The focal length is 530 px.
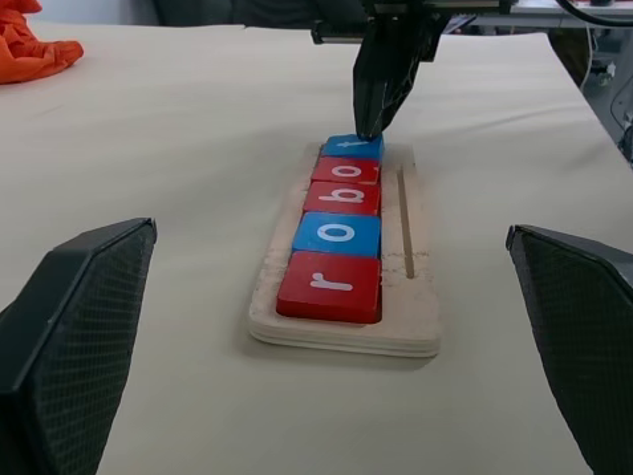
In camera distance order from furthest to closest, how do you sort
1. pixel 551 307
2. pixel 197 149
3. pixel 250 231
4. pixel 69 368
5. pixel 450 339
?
pixel 197 149, pixel 250 231, pixel 450 339, pixel 551 307, pixel 69 368

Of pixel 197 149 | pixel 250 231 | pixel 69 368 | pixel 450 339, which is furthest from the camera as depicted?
pixel 197 149

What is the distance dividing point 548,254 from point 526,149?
0.925 ft

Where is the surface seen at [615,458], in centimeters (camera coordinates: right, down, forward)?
(4.0, 2.9, 7.2)

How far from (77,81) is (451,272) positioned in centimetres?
45.2

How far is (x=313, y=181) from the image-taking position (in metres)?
0.27

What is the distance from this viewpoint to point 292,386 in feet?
0.54

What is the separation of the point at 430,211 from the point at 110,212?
0.16 m

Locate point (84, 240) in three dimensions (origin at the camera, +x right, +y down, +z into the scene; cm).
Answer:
(-3.7, 0.1, 8.1)

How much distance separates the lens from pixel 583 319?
0.259 feet

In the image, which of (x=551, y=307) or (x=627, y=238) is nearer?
(x=551, y=307)

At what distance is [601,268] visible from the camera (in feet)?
0.25

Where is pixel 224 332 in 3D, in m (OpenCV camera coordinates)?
(-0.032, 0.033, 0.185)

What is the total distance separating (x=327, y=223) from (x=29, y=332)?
17.7 cm

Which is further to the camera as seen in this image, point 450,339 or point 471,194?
point 471,194

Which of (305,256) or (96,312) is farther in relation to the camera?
(305,256)

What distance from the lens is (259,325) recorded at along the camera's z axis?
184mm

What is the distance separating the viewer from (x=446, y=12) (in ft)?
0.92

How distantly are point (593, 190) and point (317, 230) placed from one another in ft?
0.55

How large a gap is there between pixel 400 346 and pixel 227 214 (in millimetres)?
123

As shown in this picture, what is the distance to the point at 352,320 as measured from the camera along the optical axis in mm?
183

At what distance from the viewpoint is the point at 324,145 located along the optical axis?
0.32m

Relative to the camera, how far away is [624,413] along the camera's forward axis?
0.230 feet
